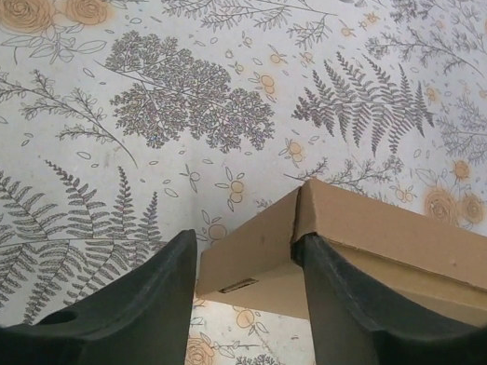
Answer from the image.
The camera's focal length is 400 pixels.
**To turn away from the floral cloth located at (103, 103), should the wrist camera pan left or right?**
right

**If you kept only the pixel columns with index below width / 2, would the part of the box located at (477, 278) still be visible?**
no

